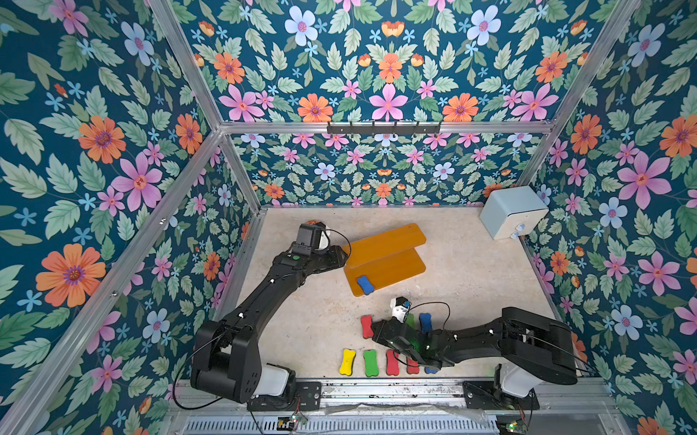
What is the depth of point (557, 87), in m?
0.86
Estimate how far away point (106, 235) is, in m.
0.58
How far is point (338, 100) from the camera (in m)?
0.89
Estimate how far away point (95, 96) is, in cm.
55.5
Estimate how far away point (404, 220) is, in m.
1.19
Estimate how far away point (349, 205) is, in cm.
125.4
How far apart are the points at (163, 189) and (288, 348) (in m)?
0.59
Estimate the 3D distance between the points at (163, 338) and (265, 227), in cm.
55.3
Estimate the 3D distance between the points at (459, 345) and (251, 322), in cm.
41.7
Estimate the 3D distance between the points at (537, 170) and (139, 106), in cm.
131.9
